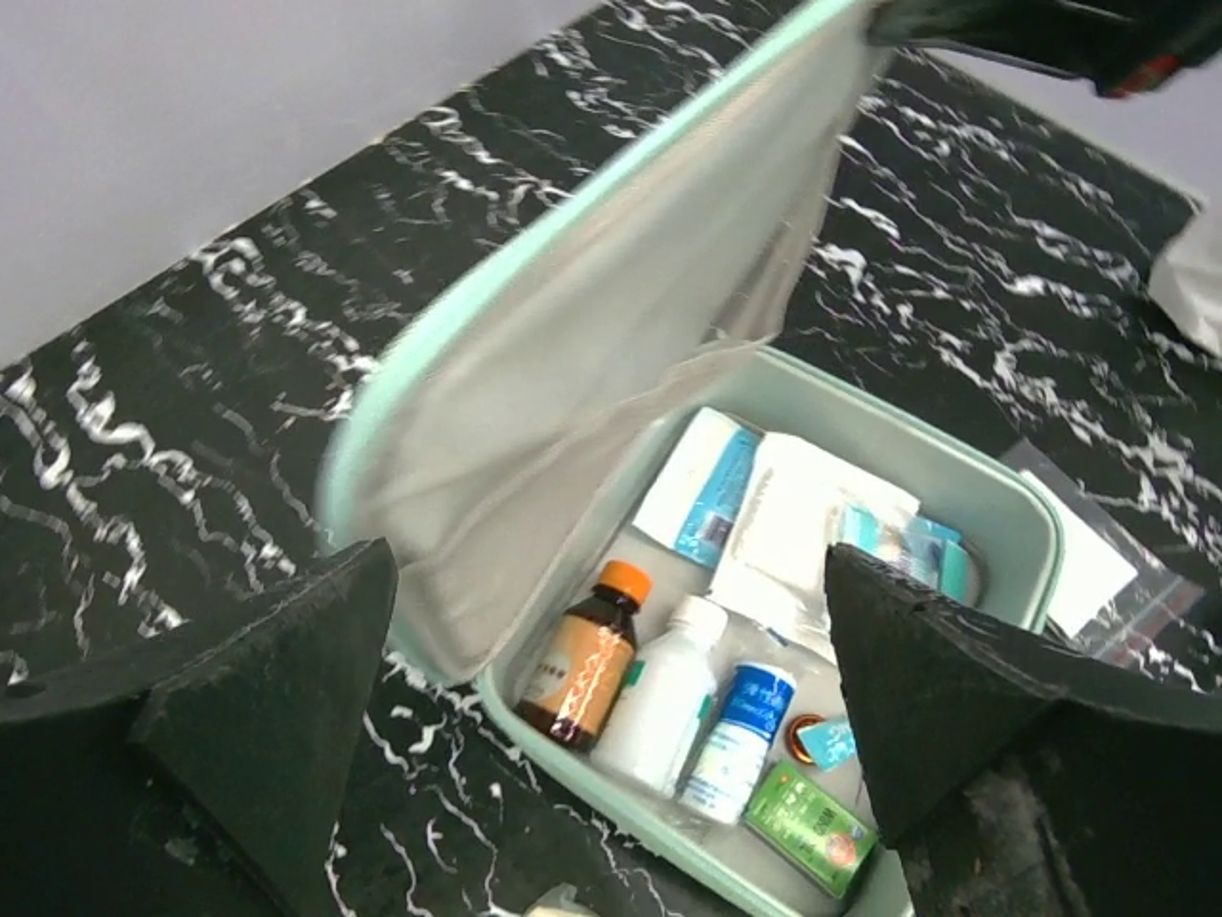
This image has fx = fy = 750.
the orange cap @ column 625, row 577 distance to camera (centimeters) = 40.7
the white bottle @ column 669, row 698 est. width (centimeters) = 4.7
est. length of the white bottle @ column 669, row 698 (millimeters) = 101
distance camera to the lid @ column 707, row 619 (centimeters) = 39.9
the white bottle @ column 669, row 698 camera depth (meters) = 0.373
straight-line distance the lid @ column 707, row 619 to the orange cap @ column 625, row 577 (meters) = 0.049
